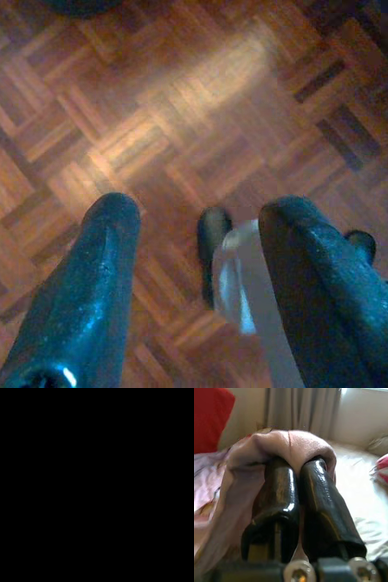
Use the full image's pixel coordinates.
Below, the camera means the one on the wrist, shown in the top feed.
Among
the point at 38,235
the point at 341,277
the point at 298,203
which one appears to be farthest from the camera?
the point at 38,235

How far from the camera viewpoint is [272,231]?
0.319ft

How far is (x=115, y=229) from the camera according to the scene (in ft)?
0.249

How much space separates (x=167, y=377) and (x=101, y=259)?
2.206 feet

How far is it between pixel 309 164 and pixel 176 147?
0.272 metres

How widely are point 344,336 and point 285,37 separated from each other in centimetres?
73.1

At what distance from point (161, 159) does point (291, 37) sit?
0.373 metres

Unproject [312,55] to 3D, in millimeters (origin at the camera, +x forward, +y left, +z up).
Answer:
(685, -245, 288)

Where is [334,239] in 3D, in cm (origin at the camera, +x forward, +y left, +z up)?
(7.3, -3.1, -1.0)

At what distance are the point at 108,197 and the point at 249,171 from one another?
1.908 feet

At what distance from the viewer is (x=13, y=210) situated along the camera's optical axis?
2.025ft

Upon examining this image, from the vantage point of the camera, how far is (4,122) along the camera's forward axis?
0.617 metres

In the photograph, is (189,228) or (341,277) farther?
(189,228)

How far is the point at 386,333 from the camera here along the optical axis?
0.184ft

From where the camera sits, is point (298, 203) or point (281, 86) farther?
point (281, 86)

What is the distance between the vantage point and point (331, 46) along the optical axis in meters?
0.691

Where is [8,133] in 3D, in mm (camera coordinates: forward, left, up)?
(618, 366, 120)

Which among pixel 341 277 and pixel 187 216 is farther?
pixel 187 216

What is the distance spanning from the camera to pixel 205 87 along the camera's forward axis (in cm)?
65.4

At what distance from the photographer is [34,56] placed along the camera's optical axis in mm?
624

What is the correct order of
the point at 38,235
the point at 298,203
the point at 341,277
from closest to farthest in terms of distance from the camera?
the point at 341,277 → the point at 298,203 → the point at 38,235

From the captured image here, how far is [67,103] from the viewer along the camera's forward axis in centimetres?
62.8

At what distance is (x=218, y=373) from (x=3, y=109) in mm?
678
